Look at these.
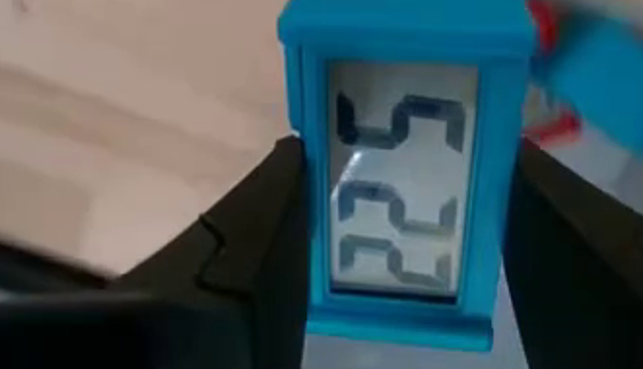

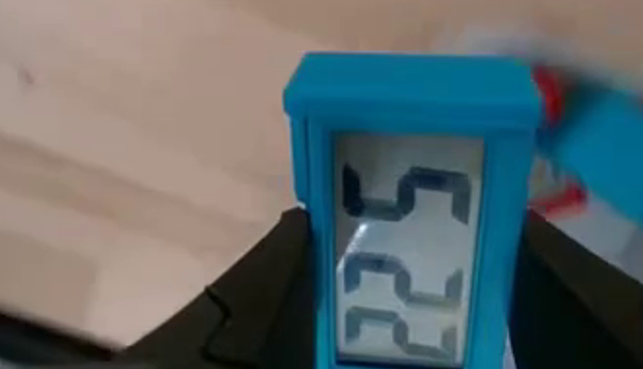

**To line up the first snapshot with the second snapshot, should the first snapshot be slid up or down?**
Down

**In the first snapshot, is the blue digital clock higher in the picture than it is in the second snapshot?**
Yes

